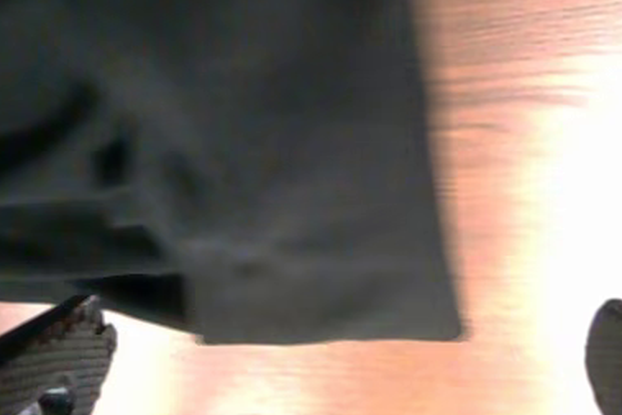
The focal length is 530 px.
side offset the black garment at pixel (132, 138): 0.09 metres to the left
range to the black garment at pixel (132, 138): 0.21 metres
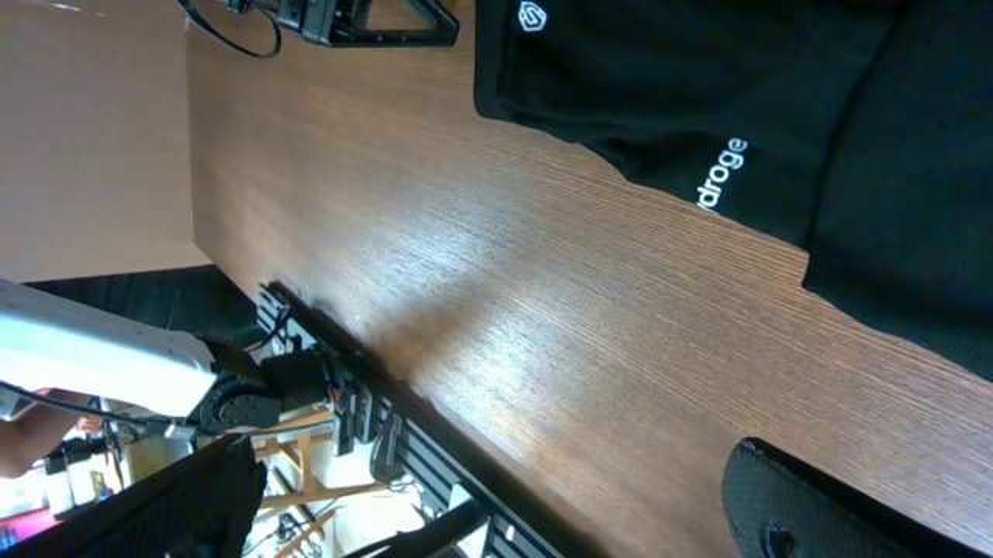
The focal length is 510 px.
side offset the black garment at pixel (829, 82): 0.14 metres to the right
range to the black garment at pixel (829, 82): 0.21 metres
